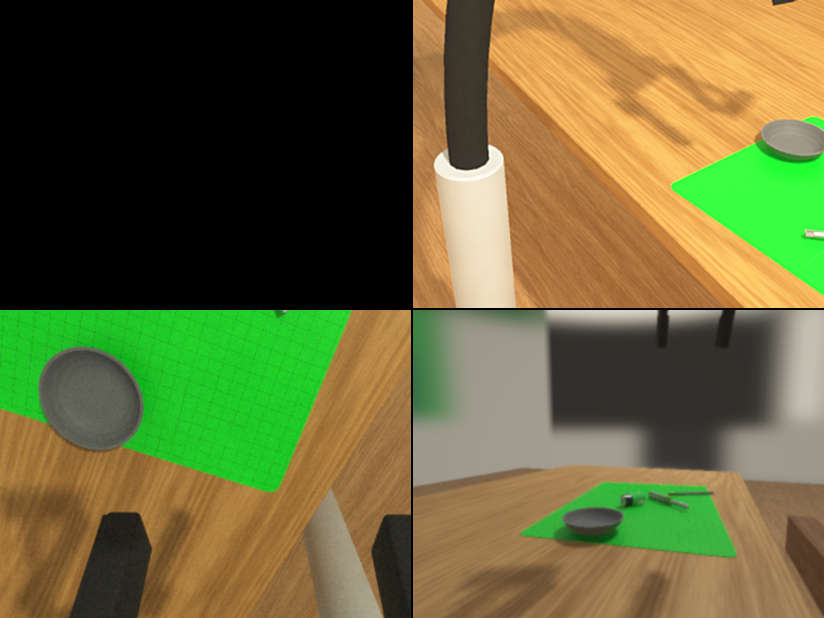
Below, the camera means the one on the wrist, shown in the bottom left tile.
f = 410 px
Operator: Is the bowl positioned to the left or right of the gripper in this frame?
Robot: left
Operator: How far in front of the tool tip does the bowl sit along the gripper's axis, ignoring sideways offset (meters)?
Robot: 0.250 m
